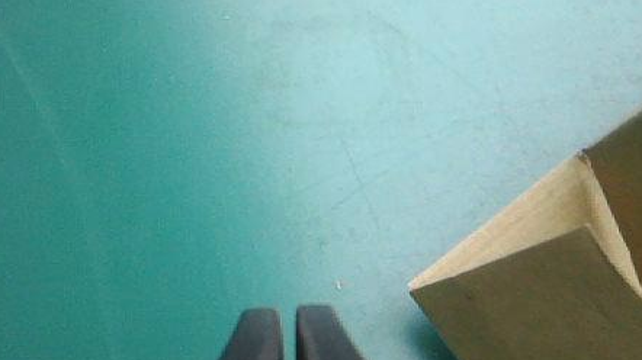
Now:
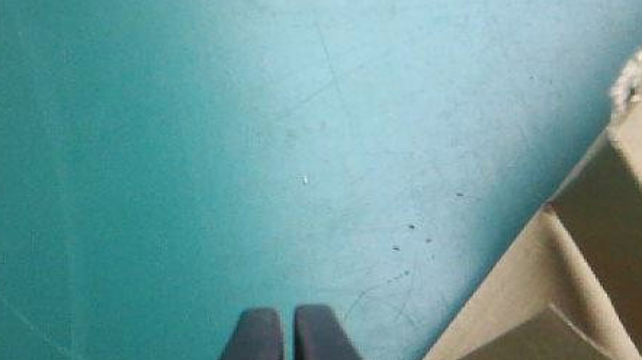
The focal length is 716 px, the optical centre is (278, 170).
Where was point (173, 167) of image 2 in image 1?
[209, 280]
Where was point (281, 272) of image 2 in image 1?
out of view
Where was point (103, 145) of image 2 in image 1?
[142, 263]
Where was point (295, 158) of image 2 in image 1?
[327, 265]
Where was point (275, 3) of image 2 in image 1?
[299, 117]
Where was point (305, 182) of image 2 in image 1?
[339, 288]
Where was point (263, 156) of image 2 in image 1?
[296, 264]
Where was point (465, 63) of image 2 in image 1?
[486, 163]
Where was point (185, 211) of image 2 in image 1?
[222, 323]
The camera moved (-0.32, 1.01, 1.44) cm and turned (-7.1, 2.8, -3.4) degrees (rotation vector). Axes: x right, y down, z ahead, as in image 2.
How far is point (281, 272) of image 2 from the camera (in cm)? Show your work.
In image 1: out of view, so can't triangulate
Estimated depth ≈ 36.4 cm
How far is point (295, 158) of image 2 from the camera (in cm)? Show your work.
In image 1: (327, 265)
Lens distortion: small
Corrected for the turn = (327, 265) rotated by (7.1, -2.8, 3.4) degrees = (289, 177)
Disparity in y = 177 - 158 = 19 px
Pixels from centre = 177 - 170 = 7 px
Depth = (focal length * move down - pixels from centre * move ahead) / disparity = (716 * 1.01 - 7 * 1.44) / 19 = (723.16 - 10.08) / 19 = 713.08 / 19 = 37.5 cm
